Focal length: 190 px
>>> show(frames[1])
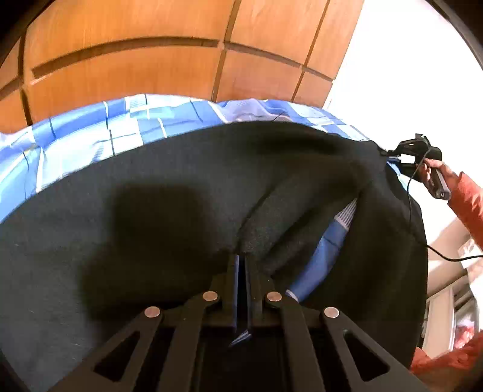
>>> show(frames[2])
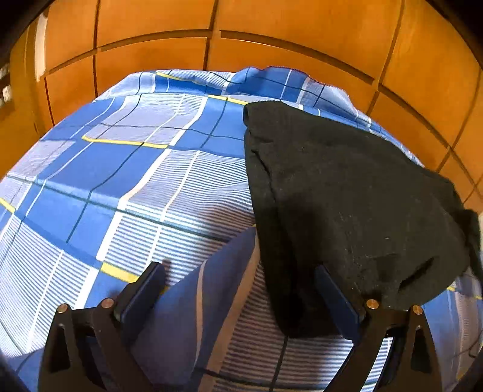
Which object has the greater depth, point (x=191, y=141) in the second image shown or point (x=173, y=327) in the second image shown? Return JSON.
{"value": "point (x=191, y=141) in the second image shown"}
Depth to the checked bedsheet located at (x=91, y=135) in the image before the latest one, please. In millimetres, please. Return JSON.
{"value_mm": 203}
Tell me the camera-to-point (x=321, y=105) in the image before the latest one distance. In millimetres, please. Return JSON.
{"value_mm": 704}
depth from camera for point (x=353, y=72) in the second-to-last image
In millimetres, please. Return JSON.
{"value_mm": 575}
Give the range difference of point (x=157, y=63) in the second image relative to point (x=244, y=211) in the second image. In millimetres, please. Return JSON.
{"value_mm": 160}
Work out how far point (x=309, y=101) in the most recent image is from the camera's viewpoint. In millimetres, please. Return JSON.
{"value_mm": 342}
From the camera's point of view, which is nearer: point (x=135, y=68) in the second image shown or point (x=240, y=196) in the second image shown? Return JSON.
{"value": "point (x=240, y=196) in the second image shown"}
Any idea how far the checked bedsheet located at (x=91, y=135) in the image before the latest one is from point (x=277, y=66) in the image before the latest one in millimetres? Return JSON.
{"value_mm": 489}
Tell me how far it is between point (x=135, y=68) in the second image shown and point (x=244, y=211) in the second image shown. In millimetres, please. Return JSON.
{"value_mm": 475}
